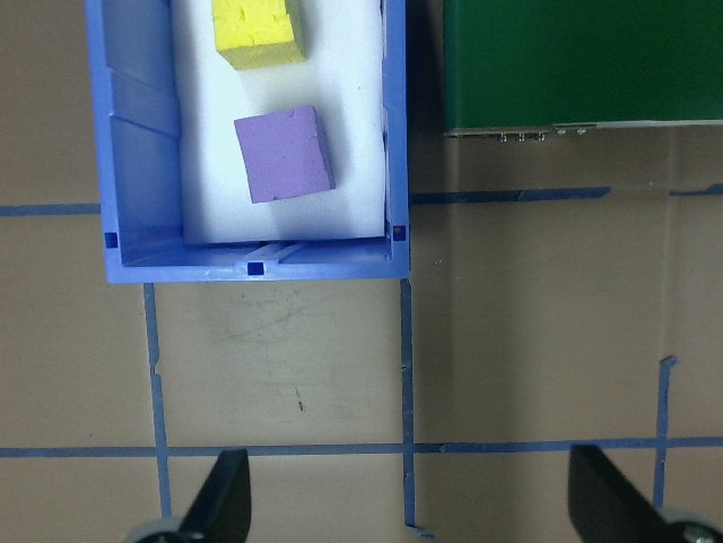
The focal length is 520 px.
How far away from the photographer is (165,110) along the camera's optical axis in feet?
1.336

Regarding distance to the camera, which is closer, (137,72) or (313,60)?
(137,72)

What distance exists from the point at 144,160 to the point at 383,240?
0.195 meters

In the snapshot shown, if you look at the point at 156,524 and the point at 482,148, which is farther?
the point at 156,524

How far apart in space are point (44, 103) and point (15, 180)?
76 millimetres

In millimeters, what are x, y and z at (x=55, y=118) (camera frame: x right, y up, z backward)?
(-281, 139, -472)

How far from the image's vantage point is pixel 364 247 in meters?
0.416

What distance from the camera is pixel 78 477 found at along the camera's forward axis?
521 mm

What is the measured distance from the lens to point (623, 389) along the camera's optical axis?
0.486m

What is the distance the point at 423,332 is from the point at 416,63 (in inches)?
9.39

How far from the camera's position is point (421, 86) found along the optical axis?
0.455m

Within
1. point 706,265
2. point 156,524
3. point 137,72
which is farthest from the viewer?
point 156,524

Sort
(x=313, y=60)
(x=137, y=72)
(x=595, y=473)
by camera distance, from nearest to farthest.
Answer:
(x=595, y=473), (x=137, y=72), (x=313, y=60)

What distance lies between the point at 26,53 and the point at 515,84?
426 millimetres

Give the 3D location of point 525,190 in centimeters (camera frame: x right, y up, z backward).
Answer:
(14.2, 7.2, -46.4)

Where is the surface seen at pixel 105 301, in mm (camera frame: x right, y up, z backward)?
(-246, -28, -494)

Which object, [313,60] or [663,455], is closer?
[313,60]

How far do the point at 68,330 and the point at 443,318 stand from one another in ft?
1.172

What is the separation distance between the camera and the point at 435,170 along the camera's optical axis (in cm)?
46.5

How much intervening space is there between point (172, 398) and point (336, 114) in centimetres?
30.9

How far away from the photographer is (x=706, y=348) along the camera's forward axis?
18.81 inches

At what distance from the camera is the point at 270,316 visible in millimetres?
490

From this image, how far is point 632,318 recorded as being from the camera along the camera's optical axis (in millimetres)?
477
